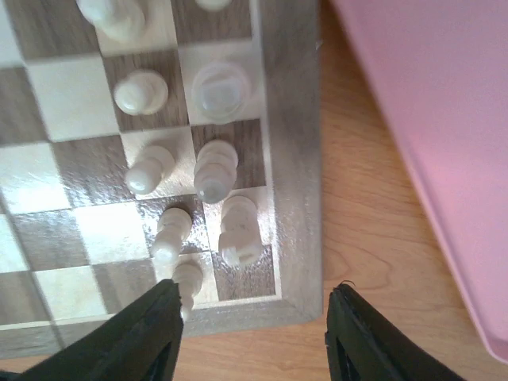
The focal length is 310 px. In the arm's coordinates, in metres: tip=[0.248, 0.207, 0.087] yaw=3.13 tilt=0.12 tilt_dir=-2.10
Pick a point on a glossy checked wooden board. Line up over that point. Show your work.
Glossy checked wooden board: pixel (76, 232)
Going straight down, the gripper lands at: (255, 263)
Error right in the picture ≈ -0.082 m
Error up in the picture ≈ -0.004 m
Picture right, in the arm's axes = (cos(yaw), sin(yaw)) = (cos(3.13), sin(3.13)) = (-1.000, 0.012)
Picture up, in the arm's axes = (-sin(yaw), cos(yaw)) = (-0.012, -1.000)
Move = error right · picture right + error up · picture up = -0.082 · (-1.000, 0.012) + (-0.004) · (-0.012, -1.000) = (0.082, 0.003) m
New position = tip + move = (0.248, 0.207) + (0.082, 0.003) = (0.330, 0.210) m
Length of the move = √(0.082² + 0.003²) = 0.082 m
Lined up before the move (within 0.02 m)? 0.082 ≥ 0.02, so no
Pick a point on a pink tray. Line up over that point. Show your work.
Pink tray: pixel (432, 55)
Going straight down, the gripper lands at: (255, 263)
Error right in the picture ≈ 0.088 m
Error up in the picture ≈ 0.075 m
Picture right, in the arm's axes = (cos(yaw), sin(yaw)) = (cos(3.13), sin(3.13)) = (-1.000, 0.012)
Picture up, in the arm's axes = (-sin(yaw), cos(yaw)) = (-0.012, -1.000)
Move = error right · picture right + error up · picture up = 0.088 · (-1.000, 0.012) + 0.075 · (-0.012, -1.000) = (-0.089, -0.074) m
New position = tip + move = (0.248, 0.207) + (-0.089, -0.074) = (0.159, 0.133) m
Length of the move = √((-0.089)² + (-0.074)²) = 0.116 m
Lined up before the move (within 0.02 m)? 0.116 ≥ 0.02, so no
